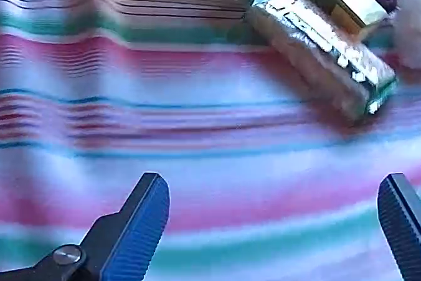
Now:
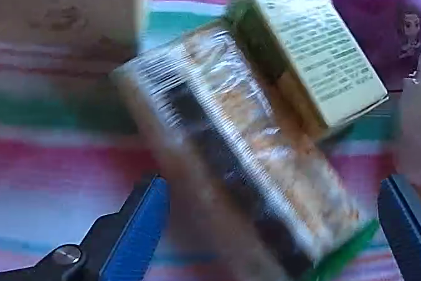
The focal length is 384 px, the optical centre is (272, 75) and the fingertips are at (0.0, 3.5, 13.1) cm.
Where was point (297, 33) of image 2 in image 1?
out of view
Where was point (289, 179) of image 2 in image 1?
[352, 51]
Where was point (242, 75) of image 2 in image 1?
[314, 9]
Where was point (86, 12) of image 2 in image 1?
out of view
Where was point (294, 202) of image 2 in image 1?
[359, 60]
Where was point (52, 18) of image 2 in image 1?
out of view
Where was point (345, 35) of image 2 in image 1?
out of view
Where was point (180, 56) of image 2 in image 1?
[283, 0]
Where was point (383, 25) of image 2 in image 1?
out of view
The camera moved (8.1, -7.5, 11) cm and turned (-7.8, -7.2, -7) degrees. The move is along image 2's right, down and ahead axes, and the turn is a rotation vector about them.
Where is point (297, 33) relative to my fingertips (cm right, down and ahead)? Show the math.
Same point in image 1: out of view, so can't triangulate
Depth by eye: about 14.1 cm
Right of the camera = (x - centre x) * depth / focal length = (297 - 272) * 14.1 / 384 = 0.9 cm
Down from the camera = (y - centre y) * depth / focal length = (33 - 75) * 14.1 / 384 = -1.5 cm
Offset = (right, down, depth) - fingertips = (0.9, -1.5, 14.1) - (0.0, 3.5, 13.1) = (0.9, -5.0, 1.0) cm
Would the fingertips close on that exact spot? no
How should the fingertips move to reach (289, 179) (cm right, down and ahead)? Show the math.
Same point in image 1: (352, 51)
Lens distortion: small
Corrected for the turn = (352, 51) rotated by (7.8, 7.2, 7) degrees = (412, 10)
Shift in y = 10 - 179 = -169 px
Pixels from centre = 10 - 75 = -65 px
Depth = (focal length * move down - pixels from centre * move ahead) / shift = (384 * (-7.5) - (-65) * 11) / (-169) = (-2880 - (-715)) / (-169) = -2165 / (-169) = 12.8 cm
Right of the camera = (x - centre x) * depth / focal length = (289 - 272) * 12.8 / 384 = 0.6 cm
Down from the camera = (y - centre y) * depth / focal length = (179 - 75) * 12.8 / 384 = 3.5 cm
Offset = (right, down, depth) - fingertips = (0.6, 3.5, 12.8) - (0.0, 3.5, 13.1) = (0.6, 0.0, -0.3) cm
Would the fingertips close on that exact spot? yes
